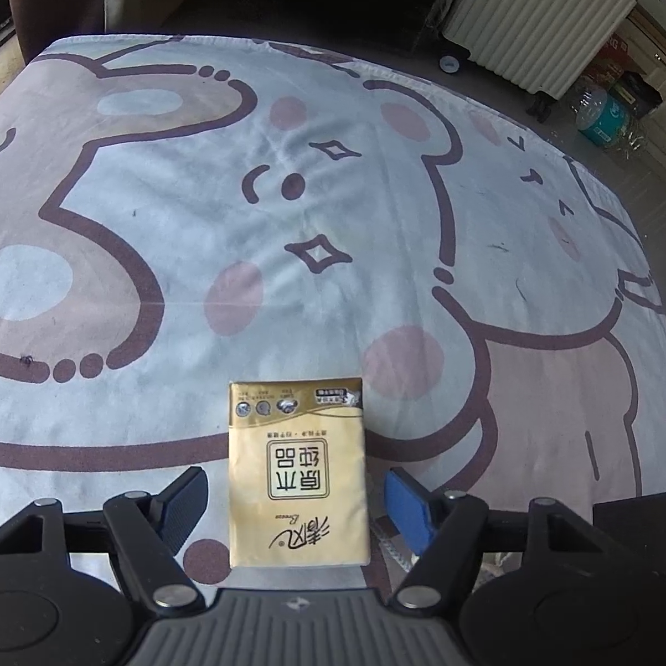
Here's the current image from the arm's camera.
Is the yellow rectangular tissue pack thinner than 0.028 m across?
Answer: No
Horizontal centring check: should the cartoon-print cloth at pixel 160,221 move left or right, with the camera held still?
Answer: Right
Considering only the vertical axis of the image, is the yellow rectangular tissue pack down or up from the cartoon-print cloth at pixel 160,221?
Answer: Down
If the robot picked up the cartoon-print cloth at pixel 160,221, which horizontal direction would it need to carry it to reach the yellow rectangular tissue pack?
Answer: Right
